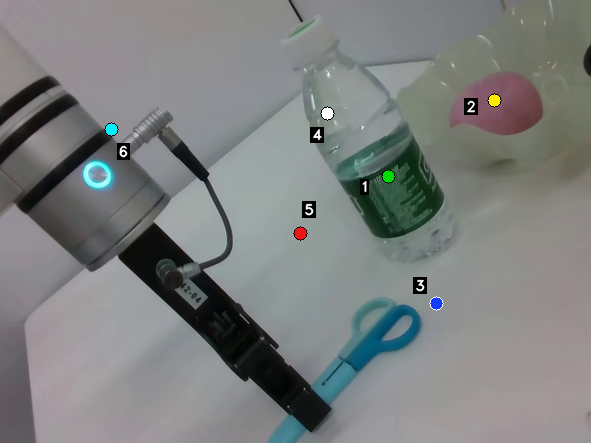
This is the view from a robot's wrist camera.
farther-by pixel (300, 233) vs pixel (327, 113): 7.2 inches
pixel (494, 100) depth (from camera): 16.5 inches
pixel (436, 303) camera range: 14.2 inches
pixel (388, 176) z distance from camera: 14.3 inches
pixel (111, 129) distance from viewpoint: 32.5 inches
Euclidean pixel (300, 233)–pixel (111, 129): 16.8 inches
